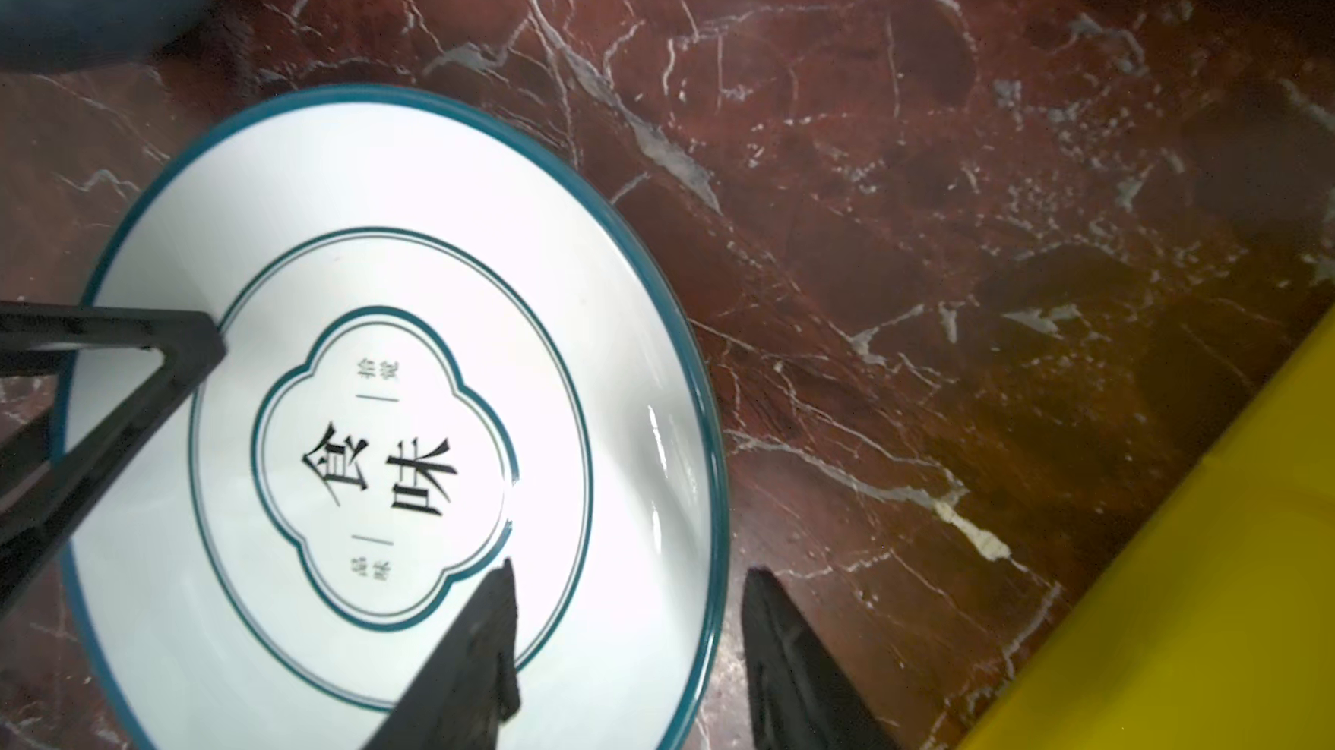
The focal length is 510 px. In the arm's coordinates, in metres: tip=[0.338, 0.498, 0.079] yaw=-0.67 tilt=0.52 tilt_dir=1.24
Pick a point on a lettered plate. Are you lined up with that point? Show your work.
Lettered plate: pixel (452, 408)
Going straight down, the gripper lands at: (645, 519)
Offset right in the image ~ -0.059 m
Offset up in the image ~ 0.022 m
Image right, in the arm's axes = (cos(yaw), sin(yaw)) = (cos(-0.67), sin(-0.67)) = (0.784, -0.621)
Image up, in the arm's axes = (-sin(yaw), cos(yaw)) = (0.621, 0.784)
Move = offset right * image right + offset up * image up = -0.059 * (0.784, -0.621) + 0.022 * (0.621, 0.784) = (-0.033, 0.054) m
New position = tip + move = (0.338, 0.498) + (-0.033, 0.054) = (0.305, 0.552) m
Distance to move = sqrt((-0.033)**2 + 0.054**2) = 0.063 m
Lined up (within 0.02 m)? 0.063 >= 0.02, so no
